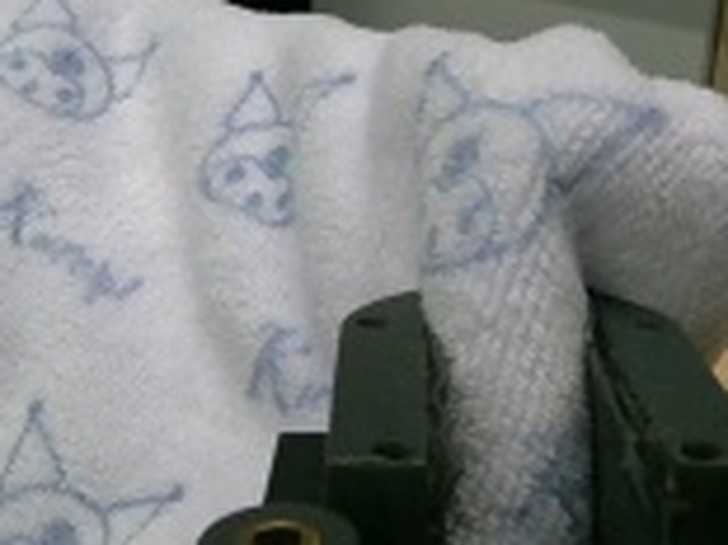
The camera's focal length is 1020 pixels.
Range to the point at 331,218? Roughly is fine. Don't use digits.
one hundred twenty-four millimetres
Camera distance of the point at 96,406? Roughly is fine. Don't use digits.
one hundred eighteen millimetres
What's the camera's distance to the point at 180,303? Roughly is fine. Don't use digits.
one hundred twenty-four millimetres
